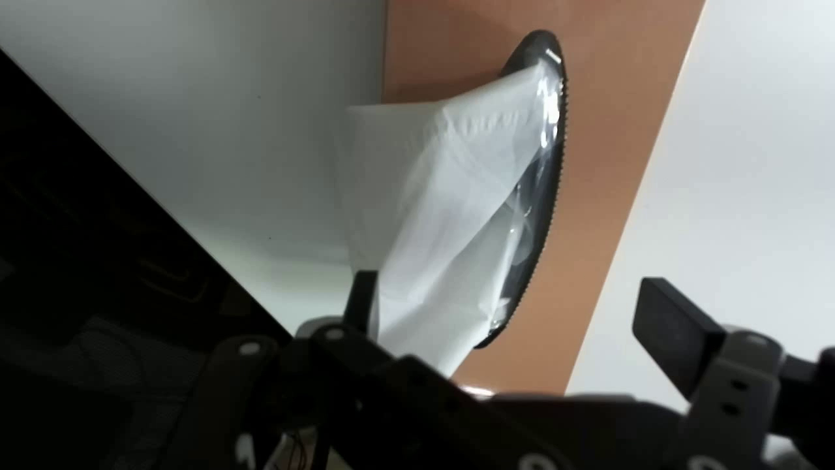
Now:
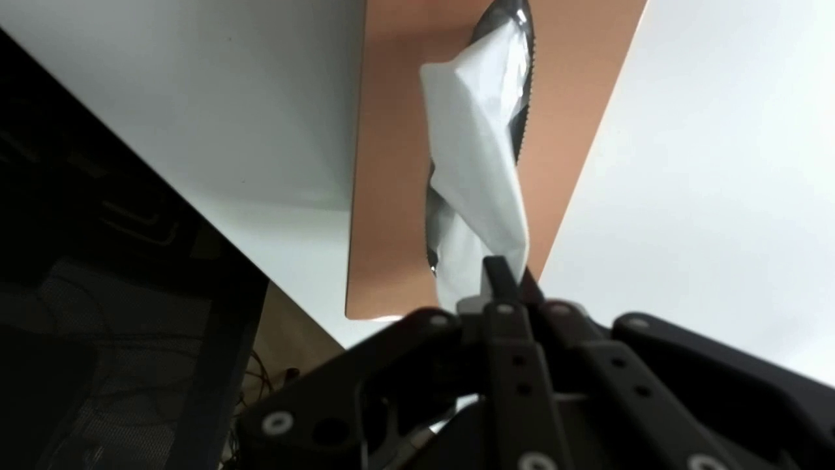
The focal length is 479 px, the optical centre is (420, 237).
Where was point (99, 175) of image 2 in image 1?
[137, 232]
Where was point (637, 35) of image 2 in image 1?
[680, 80]
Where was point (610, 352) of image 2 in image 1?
on the gripper
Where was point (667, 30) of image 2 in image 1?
[713, 73]
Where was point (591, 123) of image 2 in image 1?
[634, 171]
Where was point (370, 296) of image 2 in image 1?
hidden
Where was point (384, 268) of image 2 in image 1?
hidden
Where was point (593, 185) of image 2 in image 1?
[639, 238]
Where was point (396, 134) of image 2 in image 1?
hidden
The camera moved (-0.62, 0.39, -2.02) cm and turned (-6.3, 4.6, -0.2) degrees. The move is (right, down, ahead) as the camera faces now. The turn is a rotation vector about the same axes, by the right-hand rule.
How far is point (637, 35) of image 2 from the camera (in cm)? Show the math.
Match in image 1: (680, 80)
Lens distortion: small
Without the rotation = (680, 80) rotated by (6.3, -4.6, 0.2) degrees = (643, 28)
Shift in y = 28 − 35 = -7 px, too small to triangulate
Depth by eye ≈ 32.3 cm
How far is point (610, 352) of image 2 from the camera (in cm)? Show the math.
Match in image 1: it moves with the camera, so can't triangulate
Depth by eye ≈ 10.2 cm
